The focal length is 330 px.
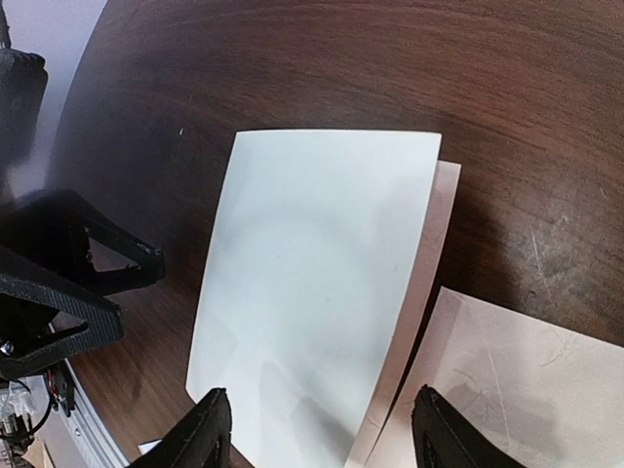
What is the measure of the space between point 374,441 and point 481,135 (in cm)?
12.2

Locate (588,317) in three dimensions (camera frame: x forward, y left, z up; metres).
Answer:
(0.079, -0.088, -0.028)

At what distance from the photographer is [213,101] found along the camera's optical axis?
0.567ft

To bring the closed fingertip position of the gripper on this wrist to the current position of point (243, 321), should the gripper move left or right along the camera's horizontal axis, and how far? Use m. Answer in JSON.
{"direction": "left", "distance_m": 0.032}

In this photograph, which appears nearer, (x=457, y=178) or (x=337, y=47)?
(x=457, y=178)

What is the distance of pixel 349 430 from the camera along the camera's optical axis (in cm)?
9.2

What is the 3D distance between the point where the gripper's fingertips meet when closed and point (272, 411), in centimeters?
3.3

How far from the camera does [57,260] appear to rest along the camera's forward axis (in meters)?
0.149

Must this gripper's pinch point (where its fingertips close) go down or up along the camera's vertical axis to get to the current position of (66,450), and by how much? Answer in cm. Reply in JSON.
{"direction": "down", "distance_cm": 28.6}

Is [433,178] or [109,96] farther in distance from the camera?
[109,96]

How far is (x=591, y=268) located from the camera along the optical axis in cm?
8.0

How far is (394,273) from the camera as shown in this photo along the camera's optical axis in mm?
88

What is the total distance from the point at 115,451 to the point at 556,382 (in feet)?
1.163

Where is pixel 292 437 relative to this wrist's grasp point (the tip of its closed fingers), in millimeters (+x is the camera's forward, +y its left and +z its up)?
(16, 11, -23)

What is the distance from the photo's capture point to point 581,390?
0.076 m

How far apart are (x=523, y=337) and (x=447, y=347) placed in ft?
0.088

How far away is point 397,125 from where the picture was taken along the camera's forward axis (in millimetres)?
118

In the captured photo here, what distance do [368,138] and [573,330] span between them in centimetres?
9.2

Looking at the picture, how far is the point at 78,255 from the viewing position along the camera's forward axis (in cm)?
15.4

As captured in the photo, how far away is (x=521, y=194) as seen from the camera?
0.094m

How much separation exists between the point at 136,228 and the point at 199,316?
9.5cm

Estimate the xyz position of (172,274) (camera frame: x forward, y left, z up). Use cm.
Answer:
(18.1, 8.5, -2.5)

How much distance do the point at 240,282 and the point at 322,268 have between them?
1.78 inches

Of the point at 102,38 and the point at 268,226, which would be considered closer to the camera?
the point at 268,226

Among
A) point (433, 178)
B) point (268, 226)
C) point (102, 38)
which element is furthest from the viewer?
point (102, 38)

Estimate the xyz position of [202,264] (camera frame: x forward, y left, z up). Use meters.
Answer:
(0.167, 0.060, -0.017)

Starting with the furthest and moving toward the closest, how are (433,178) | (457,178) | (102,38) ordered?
1. (102,38)
2. (457,178)
3. (433,178)
